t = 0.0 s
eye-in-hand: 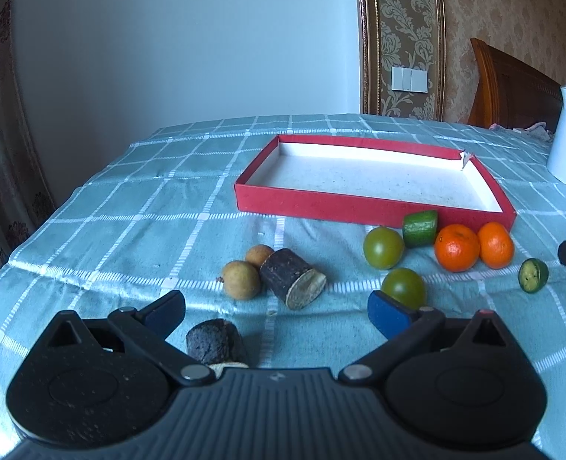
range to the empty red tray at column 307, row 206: 27.7 cm
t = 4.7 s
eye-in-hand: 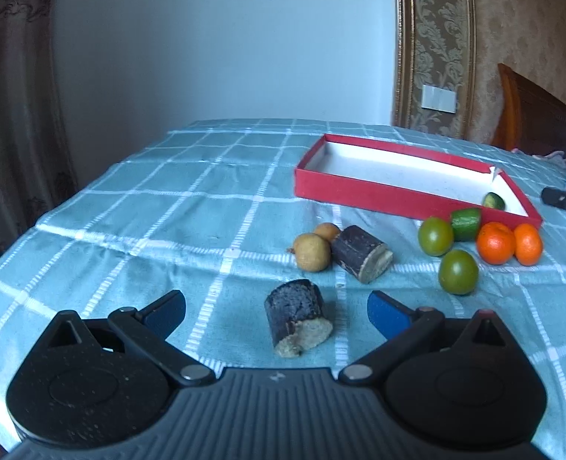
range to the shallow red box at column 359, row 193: 28.5 cm
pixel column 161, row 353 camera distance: 6.6 cm
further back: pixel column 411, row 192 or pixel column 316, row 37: pixel column 316, row 37
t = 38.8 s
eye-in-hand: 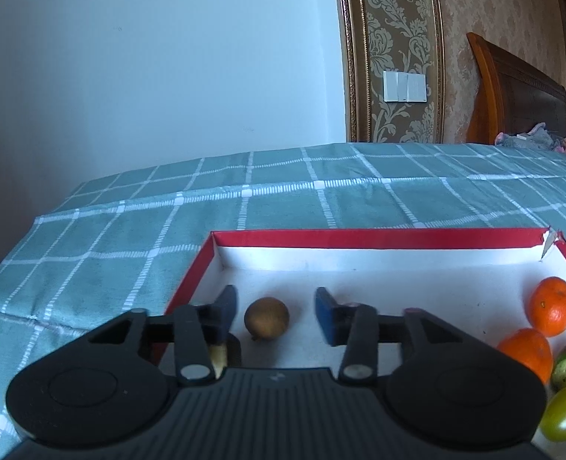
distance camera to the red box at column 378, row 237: 19.9 cm
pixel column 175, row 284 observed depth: 21.5 cm
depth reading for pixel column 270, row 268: 21.7 cm
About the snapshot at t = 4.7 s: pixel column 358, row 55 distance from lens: 81.7 cm
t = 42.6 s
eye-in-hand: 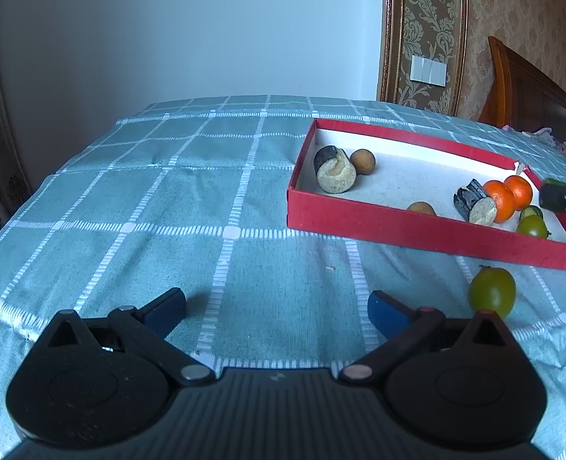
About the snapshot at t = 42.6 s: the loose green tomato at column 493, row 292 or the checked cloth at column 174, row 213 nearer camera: the loose green tomato
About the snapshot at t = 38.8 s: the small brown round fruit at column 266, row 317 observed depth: 15.3 cm
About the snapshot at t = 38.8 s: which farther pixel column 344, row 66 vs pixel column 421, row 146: pixel column 344, row 66
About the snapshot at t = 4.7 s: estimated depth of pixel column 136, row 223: 26.8 cm
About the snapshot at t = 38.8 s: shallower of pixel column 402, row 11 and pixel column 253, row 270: pixel column 253, row 270
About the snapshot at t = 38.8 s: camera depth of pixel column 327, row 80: 67.2 cm
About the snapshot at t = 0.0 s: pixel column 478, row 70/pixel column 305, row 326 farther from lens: pixel column 478, row 70
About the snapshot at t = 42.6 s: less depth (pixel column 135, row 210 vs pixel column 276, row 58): pixel column 135, row 210
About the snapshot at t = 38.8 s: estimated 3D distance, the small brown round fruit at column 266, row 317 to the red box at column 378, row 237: 10.3 cm
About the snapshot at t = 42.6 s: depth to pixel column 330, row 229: 20.0 cm
